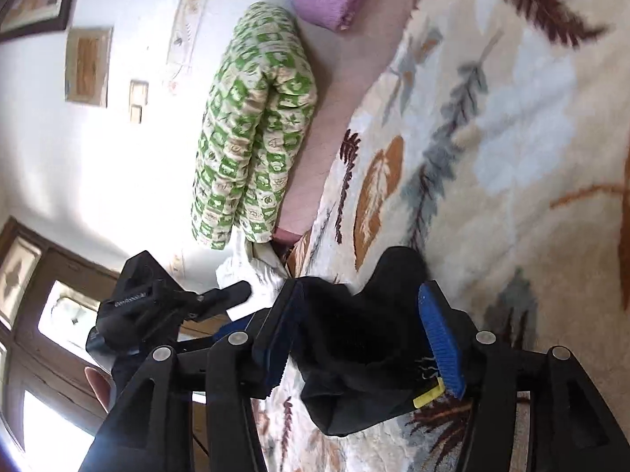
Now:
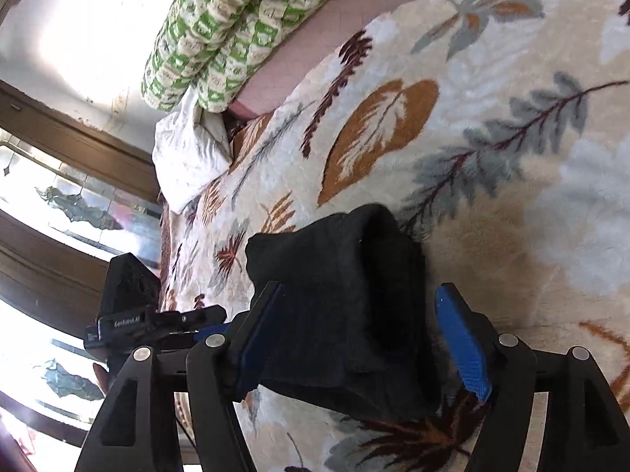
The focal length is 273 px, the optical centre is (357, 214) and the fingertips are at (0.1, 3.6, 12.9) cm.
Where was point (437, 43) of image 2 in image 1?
[394, 108]
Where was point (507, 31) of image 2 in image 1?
[427, 66]
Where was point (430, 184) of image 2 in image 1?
[417, 203]
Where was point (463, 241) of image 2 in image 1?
[447, 222]
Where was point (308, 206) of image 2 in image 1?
[350, 275]
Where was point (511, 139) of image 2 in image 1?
[449, 133]
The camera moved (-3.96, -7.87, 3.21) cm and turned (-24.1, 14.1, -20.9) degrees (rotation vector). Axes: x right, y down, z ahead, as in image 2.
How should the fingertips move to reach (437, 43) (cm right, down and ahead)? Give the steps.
In image 1: (394, 108)
Lens distortion: too large to triangulate
Depth: about 24.6 cm
Right of the camera: about 8.7 cm
Down from the camera: about -18.7 cm
Offset = (right, down, depth) - fingertips = (8.7, -18.7, 24.6) - (0.1, 3.6, 12.9) = (8.6, -22.3, 11.7) cm
Between the fingers? no
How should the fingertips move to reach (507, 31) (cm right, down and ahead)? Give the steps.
In image 1: (427, 66)
Lens distortion: too large to triangulate
Depth: about 18.1 cm
Right of the camera: about 13.8 cm
Down from the camera: about -16.9 cm
Offset = (right, down, depth) - fingertips = (13.8, -16.9, 18.1) - (0.1, 3.6, 12.9) = (13.7, -20.5, 5.2) cm
Between the fingers? no
